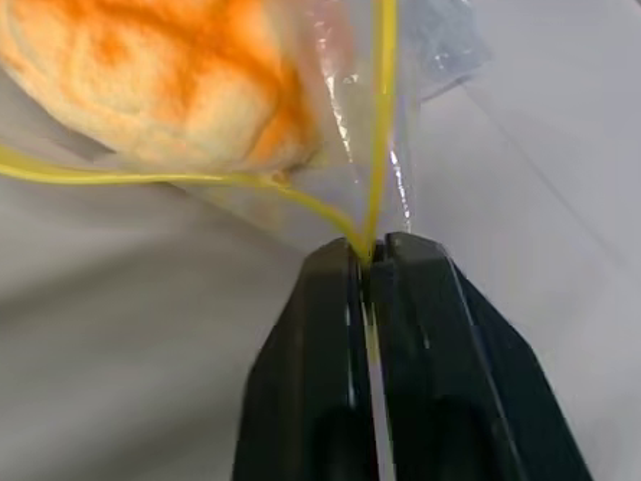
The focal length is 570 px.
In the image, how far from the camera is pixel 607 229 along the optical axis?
20.8cm

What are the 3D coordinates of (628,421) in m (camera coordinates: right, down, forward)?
(0.089, 0.052, 0.166)

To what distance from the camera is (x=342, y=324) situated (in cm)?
7.2

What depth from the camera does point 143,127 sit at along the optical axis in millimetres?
115

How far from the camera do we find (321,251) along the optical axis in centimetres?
9.6

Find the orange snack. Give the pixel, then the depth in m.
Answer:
(128, 15), 0.109 m

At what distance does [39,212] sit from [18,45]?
0.036 m

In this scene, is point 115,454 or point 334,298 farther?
point 115,454

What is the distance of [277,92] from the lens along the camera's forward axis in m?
0.112

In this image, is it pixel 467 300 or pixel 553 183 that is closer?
pixel 467 300

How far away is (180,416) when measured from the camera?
0.114 metres

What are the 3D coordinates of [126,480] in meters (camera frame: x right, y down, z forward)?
(-0.036, 0.044, 0.105)

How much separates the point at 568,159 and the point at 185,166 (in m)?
0.159

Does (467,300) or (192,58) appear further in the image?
(192,58)

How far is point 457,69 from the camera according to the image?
0.696 feet

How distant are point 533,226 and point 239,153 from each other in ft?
0.376

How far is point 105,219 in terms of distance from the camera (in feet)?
0.426
